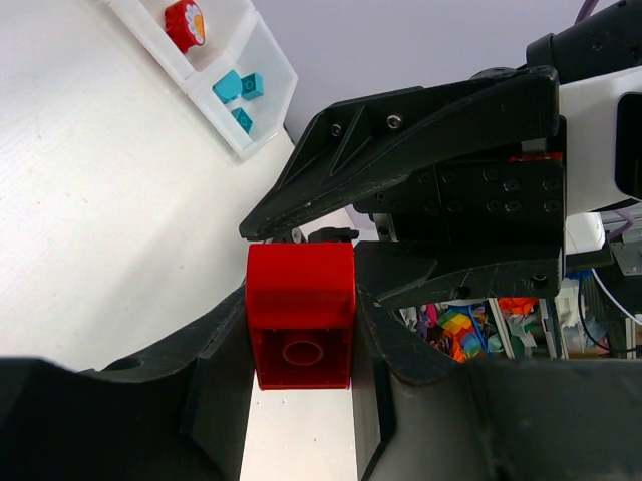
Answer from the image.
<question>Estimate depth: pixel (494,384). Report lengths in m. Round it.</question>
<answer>Approximately 0.04 meters.</answer>
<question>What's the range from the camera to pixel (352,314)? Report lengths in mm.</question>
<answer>The camera is 112 millimeters from pixel (352,314).</answer>
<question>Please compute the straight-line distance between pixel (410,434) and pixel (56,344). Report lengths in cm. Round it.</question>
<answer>Close to 37 centimeters.</answer>
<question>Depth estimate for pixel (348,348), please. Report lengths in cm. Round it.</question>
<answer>Close to 12 centimeters.</answer>
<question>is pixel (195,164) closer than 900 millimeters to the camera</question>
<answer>Yes.</answer>
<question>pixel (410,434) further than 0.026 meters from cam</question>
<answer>Yes.</answer>
